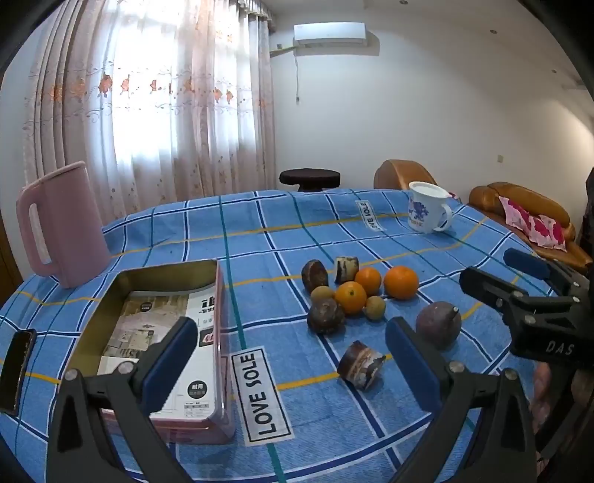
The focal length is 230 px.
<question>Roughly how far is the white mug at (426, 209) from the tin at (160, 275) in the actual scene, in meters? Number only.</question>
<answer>0.502</answer>
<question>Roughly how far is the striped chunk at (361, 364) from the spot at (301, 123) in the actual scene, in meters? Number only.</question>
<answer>2.641</answer>
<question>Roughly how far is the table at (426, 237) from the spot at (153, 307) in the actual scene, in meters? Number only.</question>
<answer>0.511</answer>
